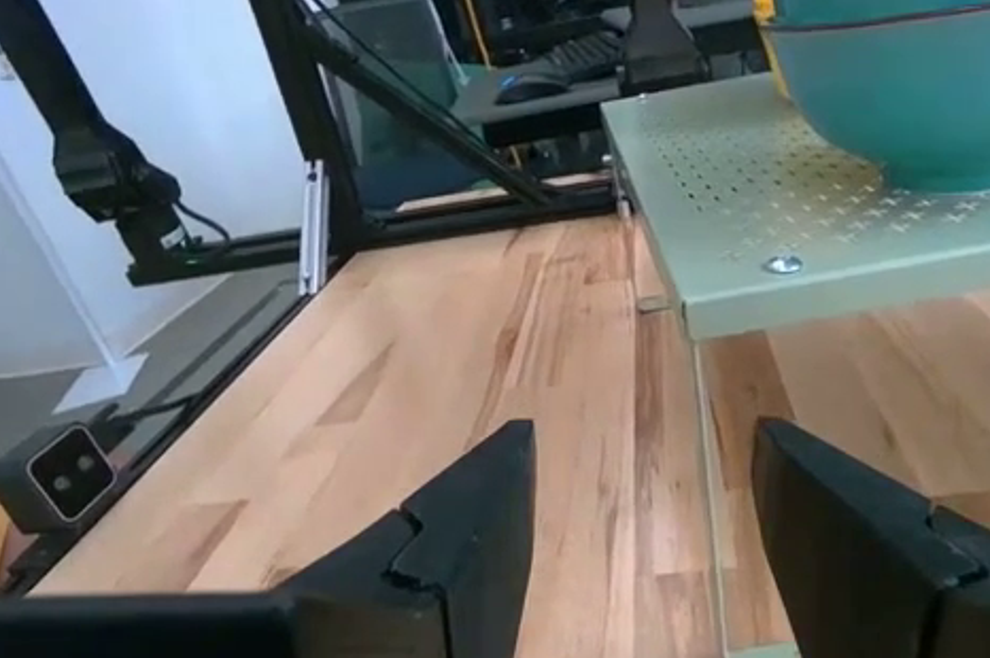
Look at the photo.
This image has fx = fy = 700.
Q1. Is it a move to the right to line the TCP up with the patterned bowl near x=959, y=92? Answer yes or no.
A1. yes

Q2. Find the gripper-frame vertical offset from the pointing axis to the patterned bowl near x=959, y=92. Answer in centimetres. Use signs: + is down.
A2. -5.1

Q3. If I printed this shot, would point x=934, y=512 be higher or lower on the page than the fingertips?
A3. lower

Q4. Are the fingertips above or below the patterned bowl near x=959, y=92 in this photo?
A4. below

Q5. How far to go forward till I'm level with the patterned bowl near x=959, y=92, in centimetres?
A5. 8.6

